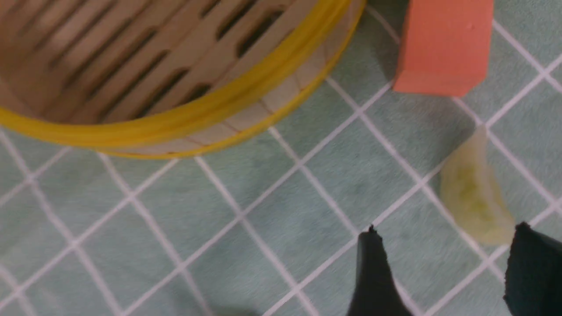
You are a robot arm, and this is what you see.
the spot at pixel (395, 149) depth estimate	21 cm
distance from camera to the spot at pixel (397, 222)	21 cm
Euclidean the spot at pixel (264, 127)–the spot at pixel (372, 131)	6 cm
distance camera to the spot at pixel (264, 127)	22 cm
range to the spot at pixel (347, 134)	22 cm
